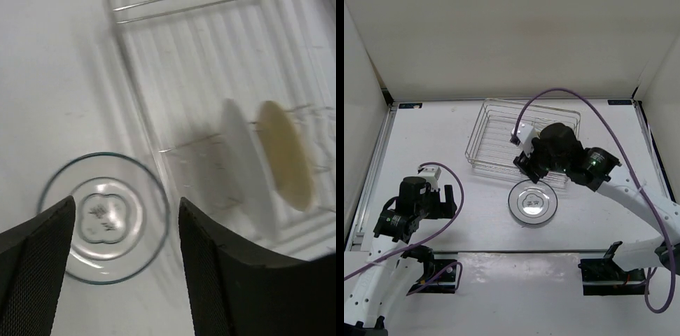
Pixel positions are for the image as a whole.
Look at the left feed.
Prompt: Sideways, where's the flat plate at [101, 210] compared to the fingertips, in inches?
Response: Left: 1.8 inches.

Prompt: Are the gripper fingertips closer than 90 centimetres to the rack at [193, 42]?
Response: Yes.

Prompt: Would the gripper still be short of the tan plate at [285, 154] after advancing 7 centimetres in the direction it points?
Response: Yes.

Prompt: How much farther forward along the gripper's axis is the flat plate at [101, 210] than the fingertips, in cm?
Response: Around 12.4 centimetres.

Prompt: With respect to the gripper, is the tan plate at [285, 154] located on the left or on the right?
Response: Right.

